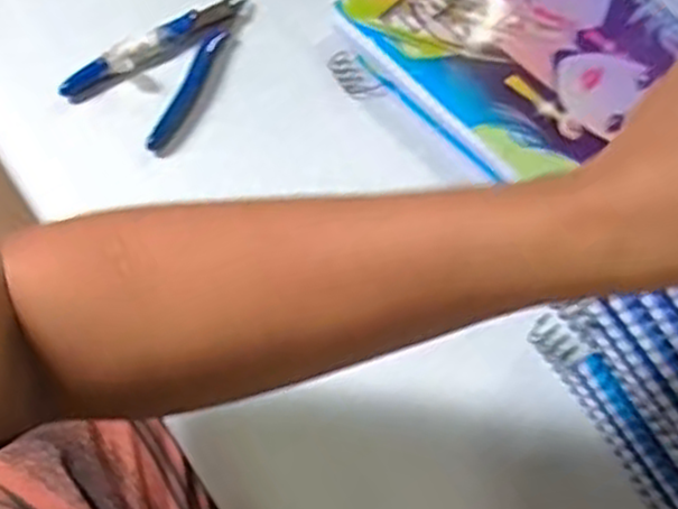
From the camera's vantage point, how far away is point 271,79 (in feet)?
1.608

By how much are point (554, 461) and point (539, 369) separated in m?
0.043

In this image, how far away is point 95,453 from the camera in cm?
53.5

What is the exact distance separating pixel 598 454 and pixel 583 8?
0.253m

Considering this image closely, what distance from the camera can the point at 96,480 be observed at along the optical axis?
1.723ft

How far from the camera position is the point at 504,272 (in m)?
0.262

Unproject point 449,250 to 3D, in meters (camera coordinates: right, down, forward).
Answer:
(0.032, -0.002, 0.265)

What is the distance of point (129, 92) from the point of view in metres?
0.477

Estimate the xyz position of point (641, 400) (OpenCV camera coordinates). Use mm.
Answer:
(123, 61, 381)

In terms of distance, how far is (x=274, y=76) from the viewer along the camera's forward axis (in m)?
0.491

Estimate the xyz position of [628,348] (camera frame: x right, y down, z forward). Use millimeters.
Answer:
(117, 38, 377)

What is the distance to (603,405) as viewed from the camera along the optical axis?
1.330 ft

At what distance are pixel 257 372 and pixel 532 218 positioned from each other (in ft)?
0.334

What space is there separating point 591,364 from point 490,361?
4.5 cm

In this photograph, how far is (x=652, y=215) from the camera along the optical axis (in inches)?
9.87

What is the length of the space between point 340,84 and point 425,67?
1.91 inches

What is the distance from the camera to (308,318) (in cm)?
27.2
